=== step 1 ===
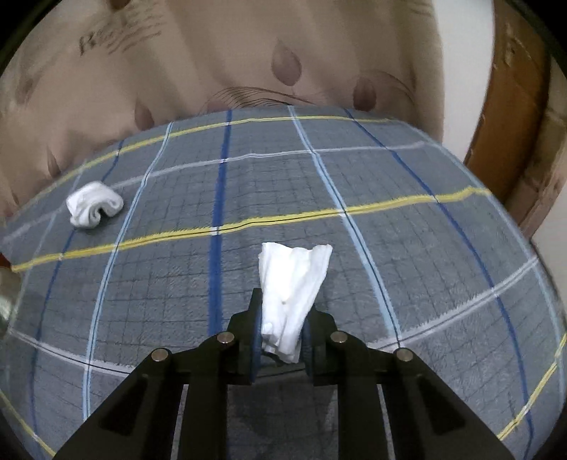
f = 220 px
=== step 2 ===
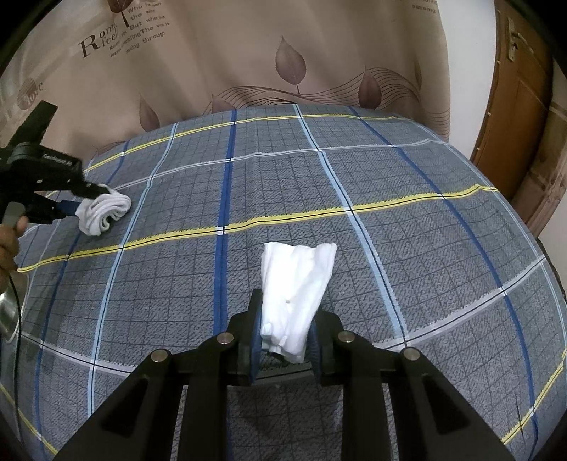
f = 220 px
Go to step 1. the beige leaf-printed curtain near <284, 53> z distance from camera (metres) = 0.267
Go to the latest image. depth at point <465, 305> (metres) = 0.103
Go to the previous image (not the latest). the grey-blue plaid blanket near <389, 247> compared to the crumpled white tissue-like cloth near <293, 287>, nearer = crumpled white tissue-like cloth
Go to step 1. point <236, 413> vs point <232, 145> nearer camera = point <236, 413>
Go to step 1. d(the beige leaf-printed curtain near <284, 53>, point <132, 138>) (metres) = 0.304
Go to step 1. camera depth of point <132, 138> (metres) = 0.295
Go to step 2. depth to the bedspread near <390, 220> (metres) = 0.160
